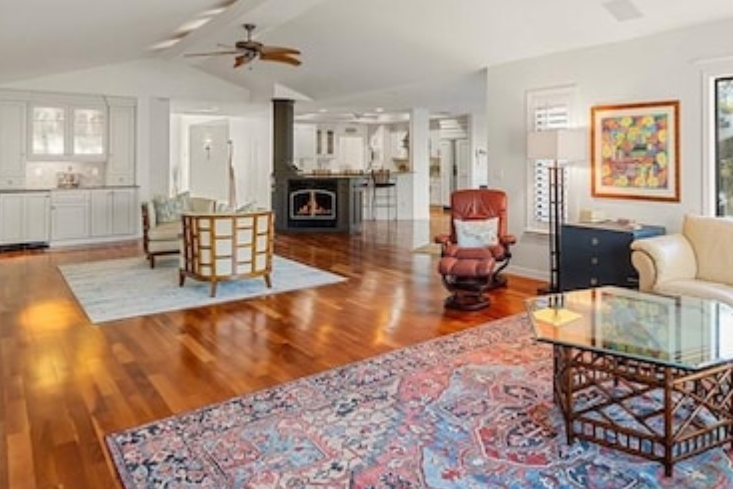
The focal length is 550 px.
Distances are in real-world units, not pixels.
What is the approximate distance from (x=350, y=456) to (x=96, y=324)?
9.90 ft

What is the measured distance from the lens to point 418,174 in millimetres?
11005

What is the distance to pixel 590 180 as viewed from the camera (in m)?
5.18

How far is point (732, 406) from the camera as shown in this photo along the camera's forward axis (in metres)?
2.32

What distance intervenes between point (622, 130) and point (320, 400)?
3.60 m

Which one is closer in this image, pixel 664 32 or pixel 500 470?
pixel 500 470

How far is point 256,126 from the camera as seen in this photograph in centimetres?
1056

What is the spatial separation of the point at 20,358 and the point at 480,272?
326cm

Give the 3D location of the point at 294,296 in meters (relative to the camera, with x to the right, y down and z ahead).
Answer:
(-0.63, 0.46, 5.49)

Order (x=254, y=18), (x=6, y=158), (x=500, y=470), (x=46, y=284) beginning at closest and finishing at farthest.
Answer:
(x=500, y=470) < (x=254, y=18) < (x=46, y=284) < (x=6, y=158)

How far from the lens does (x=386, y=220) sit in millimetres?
11665

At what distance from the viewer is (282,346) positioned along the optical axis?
4071mm

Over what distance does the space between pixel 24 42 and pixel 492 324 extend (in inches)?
206

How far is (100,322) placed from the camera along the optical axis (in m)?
4.84

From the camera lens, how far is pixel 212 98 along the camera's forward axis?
9.85m

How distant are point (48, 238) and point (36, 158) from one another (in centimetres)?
115

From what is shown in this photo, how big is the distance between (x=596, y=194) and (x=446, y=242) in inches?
61.9

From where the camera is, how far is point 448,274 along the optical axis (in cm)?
483

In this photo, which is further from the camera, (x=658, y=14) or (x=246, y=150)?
(x=246, y=150)

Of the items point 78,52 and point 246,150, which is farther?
point 246,150

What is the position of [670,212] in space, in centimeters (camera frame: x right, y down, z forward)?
(269, -28, 450)

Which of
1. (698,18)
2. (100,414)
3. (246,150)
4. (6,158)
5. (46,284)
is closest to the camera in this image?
(100,414)

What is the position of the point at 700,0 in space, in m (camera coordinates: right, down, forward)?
(2.54, -1.86, 3.67)
